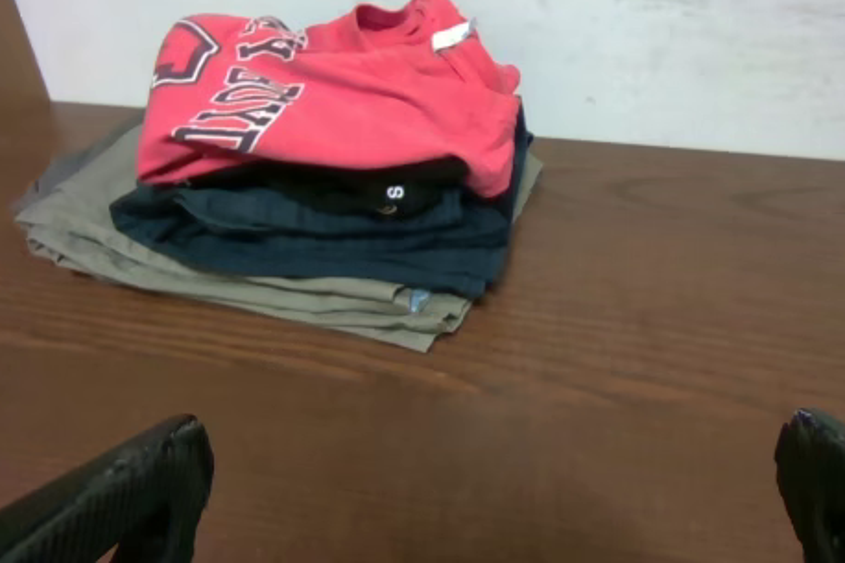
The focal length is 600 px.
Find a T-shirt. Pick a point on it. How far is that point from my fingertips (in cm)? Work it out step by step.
Where the fingertips would meet: pixel (490, 444), depth ≈ 9.5 cm
T-shirt: pixel (342, 95), depth ≈ 35.9 cm
Forward = object depth − fingertip depth = 35.9 − 9.5 = 26.4 cm
Right of the fingertips ≈ -9.2 cm
Down from the fingertips ≈ -11.6 cm
Distance = √(forward² + right² + down²) = √(26.4² + (-9.2)² + (-11.6)²) = 30.3 cm
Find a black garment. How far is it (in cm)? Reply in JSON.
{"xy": [237, 231], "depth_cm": 35.0}
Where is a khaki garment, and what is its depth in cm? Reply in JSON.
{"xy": [364, 307], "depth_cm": 34.8}
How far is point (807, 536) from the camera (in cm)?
8.8
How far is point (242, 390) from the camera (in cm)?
31.2
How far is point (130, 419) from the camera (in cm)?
29.3
